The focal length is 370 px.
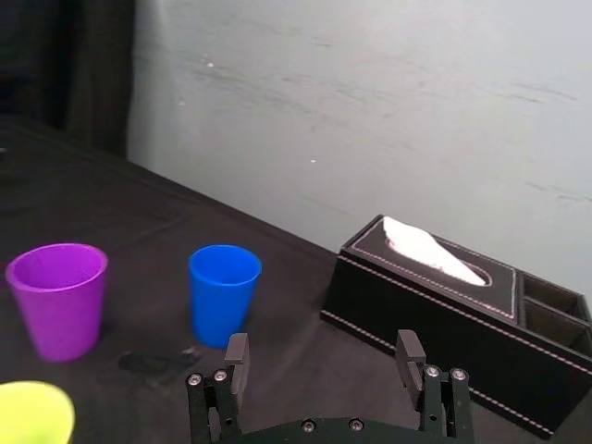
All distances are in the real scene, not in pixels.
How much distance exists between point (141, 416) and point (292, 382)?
0.413 ft

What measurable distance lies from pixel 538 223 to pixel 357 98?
1.316ft

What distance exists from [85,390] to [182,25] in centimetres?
85.8

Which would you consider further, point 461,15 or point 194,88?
point 194,88

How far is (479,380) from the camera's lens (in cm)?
33.9

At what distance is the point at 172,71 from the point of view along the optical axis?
3.038ft

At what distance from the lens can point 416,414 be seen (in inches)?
12.82

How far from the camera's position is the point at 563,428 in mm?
347

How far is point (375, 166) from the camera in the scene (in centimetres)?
74.2

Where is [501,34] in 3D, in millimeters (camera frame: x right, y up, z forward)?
(322, 308, 575)

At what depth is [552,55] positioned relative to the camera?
0.553 metres

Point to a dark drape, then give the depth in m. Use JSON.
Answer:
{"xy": [64, 65], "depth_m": 0.832}

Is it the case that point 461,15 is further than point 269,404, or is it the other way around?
point 461,15

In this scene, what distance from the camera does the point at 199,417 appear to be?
5.47 inches

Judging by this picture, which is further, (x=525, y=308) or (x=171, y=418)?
(x=525, y=308)

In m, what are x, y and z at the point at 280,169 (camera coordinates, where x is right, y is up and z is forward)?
(-0.044, 0.136, 0.855)

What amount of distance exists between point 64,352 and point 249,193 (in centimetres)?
65.8

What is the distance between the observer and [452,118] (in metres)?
0.646
